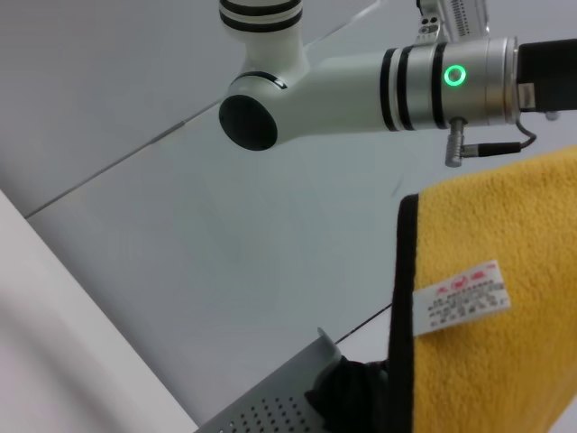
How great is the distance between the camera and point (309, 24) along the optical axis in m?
0.65

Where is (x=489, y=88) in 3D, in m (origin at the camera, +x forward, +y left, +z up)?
(0.336, -0.119, 0.079)

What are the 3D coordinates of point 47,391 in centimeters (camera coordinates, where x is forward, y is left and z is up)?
(44.4, 19.9, -13.9)

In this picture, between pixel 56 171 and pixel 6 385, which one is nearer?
pixel 6 385

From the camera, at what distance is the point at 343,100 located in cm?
37.3

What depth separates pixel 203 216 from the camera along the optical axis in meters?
0.69

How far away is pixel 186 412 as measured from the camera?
2.574 feet

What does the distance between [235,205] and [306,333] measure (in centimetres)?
22.9

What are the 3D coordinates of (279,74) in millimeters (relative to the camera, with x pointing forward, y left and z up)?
(387, 11, 101)

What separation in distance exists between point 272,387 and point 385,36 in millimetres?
450

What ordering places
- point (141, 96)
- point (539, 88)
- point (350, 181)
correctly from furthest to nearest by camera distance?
point (350, 181), point (141, 96), point (539, 88)

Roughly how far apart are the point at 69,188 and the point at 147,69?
16.3cm

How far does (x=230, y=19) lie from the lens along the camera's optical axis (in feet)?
1.19

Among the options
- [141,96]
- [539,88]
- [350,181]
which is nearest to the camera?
[539,88]

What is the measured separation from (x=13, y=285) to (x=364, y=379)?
32.3 centimetres

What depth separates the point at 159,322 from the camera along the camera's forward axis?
2.376 ft

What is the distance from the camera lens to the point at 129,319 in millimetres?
710

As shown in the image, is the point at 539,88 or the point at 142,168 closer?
the point at 539,88

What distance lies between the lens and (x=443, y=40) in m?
0.36

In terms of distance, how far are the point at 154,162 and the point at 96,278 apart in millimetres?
163

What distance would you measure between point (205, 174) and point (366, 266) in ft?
0.90

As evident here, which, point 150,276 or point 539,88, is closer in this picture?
point 539,88

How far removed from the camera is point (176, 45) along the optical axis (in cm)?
61.4
